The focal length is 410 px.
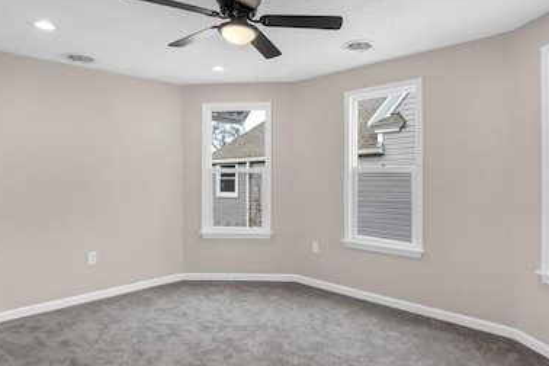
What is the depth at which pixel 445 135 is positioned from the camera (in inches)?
144

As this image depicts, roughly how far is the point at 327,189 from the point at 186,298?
6.32 feet

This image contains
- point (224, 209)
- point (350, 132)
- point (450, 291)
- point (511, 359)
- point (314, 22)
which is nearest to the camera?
point (314, 22)

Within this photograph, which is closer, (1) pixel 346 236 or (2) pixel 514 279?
(2) pixel 514 279

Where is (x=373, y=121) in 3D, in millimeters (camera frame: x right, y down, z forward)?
(1134, -698, 4596)

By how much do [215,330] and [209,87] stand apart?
289 centimetres

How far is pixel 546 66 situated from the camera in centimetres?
287

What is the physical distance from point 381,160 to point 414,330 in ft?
6.10

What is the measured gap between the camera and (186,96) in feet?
16.8

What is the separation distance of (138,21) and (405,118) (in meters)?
2.77

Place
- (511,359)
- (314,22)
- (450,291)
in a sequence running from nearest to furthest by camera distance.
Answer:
(314,22) < (511,359) < (450,291)

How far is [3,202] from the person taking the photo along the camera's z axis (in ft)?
12.7

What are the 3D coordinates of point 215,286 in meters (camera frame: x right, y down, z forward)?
(-0.67, 1.20, 4.85)

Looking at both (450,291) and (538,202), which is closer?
(538,202)

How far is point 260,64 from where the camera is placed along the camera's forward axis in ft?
13.8

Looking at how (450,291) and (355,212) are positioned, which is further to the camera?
(355,212)

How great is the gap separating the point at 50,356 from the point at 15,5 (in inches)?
97.0

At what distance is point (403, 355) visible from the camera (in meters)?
3.00

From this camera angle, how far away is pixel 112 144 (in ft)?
15.0

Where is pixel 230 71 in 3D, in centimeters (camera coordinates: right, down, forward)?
(-47, -121, 451)

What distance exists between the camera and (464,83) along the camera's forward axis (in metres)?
3.51

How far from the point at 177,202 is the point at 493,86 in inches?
144

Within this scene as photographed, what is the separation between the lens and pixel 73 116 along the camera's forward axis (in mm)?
4304
